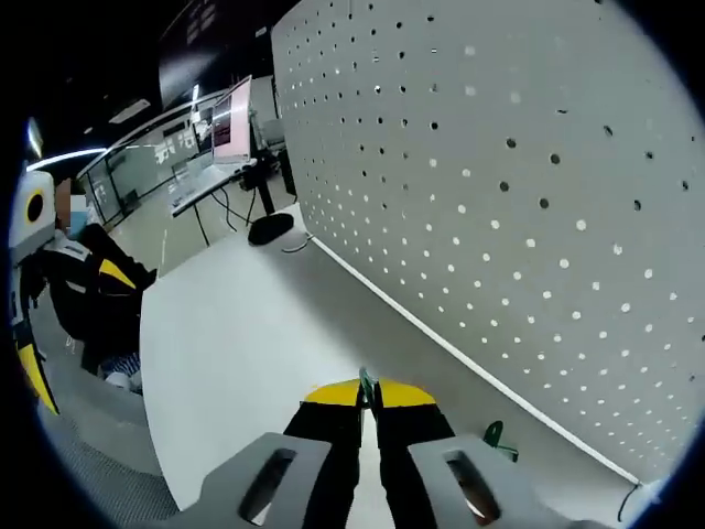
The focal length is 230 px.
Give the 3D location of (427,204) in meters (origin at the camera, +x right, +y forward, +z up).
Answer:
(0.045, 0.165, 0.050)

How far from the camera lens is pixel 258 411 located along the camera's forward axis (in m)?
0.188

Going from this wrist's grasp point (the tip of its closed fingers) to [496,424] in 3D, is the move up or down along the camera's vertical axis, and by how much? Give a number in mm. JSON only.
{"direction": "down", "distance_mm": 81}

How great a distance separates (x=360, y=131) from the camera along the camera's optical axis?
17.7cm

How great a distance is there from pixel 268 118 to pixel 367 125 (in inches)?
196.53

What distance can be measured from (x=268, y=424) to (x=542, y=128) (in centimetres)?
30.6

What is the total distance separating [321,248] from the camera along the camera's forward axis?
1.267ft

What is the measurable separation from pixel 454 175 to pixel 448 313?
0.126 m

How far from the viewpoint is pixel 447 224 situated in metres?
0.159

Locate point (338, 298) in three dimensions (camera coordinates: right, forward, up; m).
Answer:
(-0.037, 0.300, -0.035)

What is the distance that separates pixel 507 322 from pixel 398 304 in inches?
5.76

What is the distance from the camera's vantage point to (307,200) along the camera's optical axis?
34.1 centimetres

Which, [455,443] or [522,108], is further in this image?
[522,108]

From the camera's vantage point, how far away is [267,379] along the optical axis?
216 mm

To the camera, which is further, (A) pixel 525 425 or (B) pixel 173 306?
(B) pixel 173 306

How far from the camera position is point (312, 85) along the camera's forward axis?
0.187 m

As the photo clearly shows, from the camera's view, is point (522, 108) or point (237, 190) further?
point (237, 190)

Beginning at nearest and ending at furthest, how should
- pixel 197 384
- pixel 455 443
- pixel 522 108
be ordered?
1. pixel 455 443
2. pixel 522 108
3. pixel 197 384

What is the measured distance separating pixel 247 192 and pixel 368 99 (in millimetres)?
3333

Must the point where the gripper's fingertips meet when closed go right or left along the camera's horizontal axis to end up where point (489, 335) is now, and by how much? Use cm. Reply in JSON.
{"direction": "right", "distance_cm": 9.3}

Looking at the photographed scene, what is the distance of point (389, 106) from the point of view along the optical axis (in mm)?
139

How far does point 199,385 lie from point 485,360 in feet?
1.056

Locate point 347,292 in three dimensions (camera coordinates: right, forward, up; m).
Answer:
(-0.026, 0.307, -0.029)

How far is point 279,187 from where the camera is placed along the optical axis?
2.831m

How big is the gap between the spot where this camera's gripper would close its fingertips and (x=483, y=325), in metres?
0.100

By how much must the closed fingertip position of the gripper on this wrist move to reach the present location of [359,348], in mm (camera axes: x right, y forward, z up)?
(-19, 115, -29)

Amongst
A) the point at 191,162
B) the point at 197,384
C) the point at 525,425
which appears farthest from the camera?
the point at 191,162
